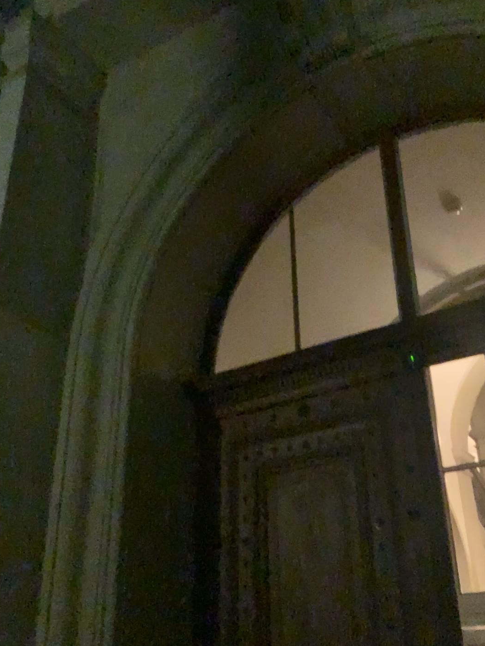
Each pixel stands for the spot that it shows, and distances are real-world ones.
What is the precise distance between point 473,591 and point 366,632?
0.50 meters

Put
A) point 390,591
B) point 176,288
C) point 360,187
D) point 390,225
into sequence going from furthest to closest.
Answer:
point 360,187 > point 176,288 > point 390,225 > point 390,591

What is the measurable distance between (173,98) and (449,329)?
2.07 meters

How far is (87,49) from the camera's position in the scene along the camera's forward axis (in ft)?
14.3

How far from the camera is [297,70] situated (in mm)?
3739

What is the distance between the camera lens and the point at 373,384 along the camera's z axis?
3471 millimetres

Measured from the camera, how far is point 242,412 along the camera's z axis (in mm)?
3847

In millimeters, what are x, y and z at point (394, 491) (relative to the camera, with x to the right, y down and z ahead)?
(667, 741, 3236)

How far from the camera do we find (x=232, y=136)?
390cm

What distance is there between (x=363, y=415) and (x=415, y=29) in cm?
182

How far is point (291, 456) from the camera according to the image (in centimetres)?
363

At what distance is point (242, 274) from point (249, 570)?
186 centimetres

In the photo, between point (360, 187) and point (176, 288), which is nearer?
point (176, 288)

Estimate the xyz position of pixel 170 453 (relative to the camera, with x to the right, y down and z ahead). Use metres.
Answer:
(-0.37, 0.66, 3.79)

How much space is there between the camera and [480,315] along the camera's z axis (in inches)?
126

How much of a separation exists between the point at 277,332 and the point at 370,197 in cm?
105

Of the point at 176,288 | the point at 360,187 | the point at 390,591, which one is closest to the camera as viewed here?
the point at 390,591

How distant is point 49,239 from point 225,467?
4.98 ft

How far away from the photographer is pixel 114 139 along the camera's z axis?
4.33 meters

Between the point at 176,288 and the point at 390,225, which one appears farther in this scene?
the point at 176,288

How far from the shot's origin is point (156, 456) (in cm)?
369

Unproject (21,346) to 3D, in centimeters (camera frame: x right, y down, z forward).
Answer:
(-107, 11, 363)

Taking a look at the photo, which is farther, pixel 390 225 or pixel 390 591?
pixel 390 225
